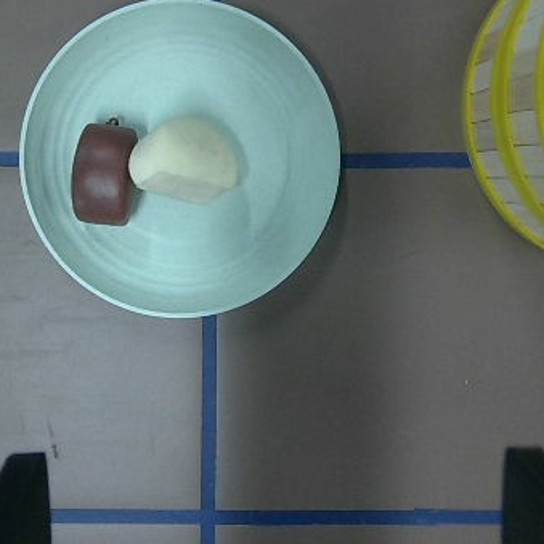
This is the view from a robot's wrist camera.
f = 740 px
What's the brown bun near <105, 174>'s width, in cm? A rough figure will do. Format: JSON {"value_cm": 3}
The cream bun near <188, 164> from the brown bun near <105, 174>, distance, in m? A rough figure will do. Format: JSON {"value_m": 0.05}
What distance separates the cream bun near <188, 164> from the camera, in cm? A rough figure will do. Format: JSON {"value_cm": 43}
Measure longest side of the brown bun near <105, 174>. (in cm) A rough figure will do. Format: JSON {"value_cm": 6}
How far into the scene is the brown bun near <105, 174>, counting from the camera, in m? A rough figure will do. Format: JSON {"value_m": 0.45}
